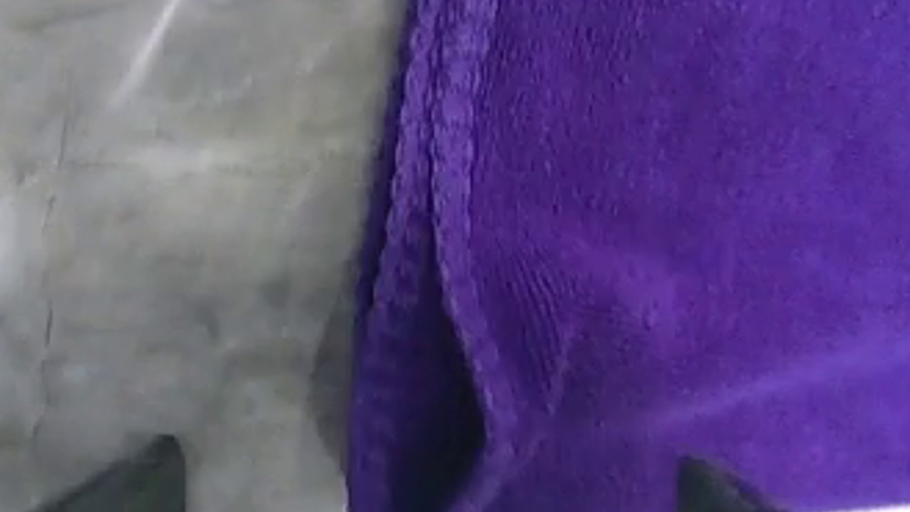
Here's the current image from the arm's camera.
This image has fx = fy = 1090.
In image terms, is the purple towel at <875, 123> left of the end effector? no
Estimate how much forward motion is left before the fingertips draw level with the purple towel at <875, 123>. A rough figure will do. 2 in
